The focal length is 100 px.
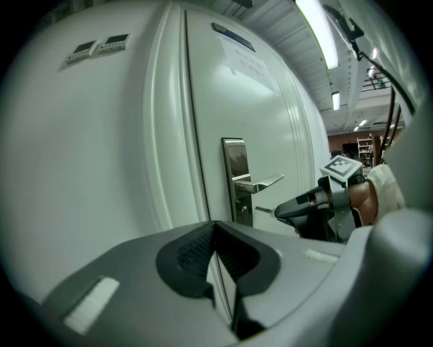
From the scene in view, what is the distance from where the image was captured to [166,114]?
16.6 centimetres

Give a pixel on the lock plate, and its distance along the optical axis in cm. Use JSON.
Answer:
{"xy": [234, 178], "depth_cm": 24.3}

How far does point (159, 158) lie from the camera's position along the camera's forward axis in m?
0.159

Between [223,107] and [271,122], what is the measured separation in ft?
0.748

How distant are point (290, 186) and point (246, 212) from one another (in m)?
0.335

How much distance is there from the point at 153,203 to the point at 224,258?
0.141m

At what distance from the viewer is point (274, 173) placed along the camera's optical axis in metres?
0.356

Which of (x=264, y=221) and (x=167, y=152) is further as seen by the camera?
(x=264, y=221)

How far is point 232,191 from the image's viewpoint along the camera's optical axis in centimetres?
24.4

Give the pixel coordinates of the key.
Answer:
(264, 210)

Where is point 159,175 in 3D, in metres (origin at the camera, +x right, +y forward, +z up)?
(-0.095, 0.158, -0.003)

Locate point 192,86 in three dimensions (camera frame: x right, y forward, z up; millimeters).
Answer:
(-57, 198, 208)

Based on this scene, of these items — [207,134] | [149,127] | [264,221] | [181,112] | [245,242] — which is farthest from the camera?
[264,221]

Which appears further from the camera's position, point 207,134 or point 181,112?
point 207,134

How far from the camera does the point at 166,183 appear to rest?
0.166m

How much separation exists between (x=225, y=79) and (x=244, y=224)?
1.411 feet

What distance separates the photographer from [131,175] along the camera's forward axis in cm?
14.9

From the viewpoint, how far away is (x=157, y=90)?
14.9 cm

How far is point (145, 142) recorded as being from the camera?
0.145m
